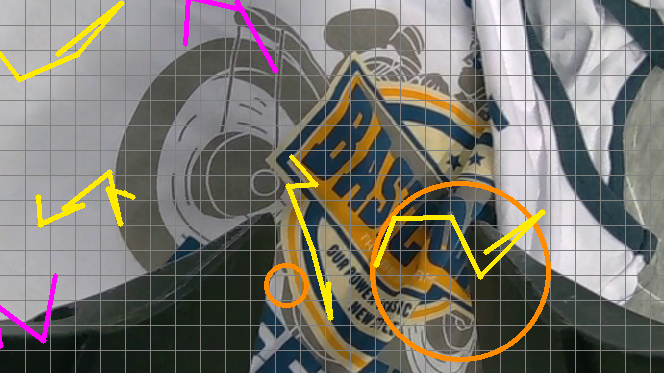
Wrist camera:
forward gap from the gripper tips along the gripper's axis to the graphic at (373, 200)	4.0 cm
